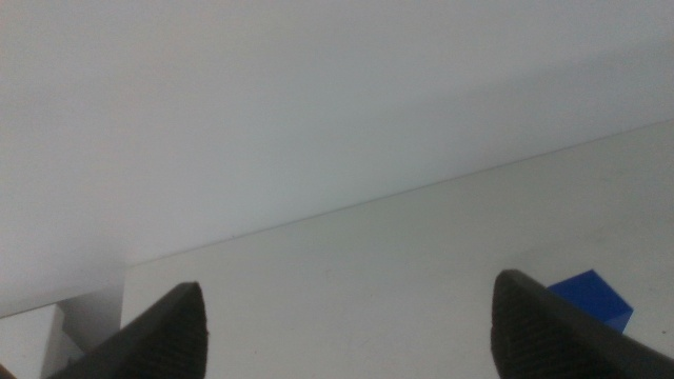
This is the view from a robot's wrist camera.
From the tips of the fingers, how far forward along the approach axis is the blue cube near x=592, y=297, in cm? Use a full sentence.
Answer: Ignoring sideways offset, the blue cube near x=592, y=297 is ahead of the fingertips along the tool axis by 27.0 centimeters.
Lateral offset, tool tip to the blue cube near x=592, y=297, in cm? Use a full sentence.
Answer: Laterally, the blue cube near x=592, y=297 lies away from the gripper tips by 22.8 centimeters to the right.
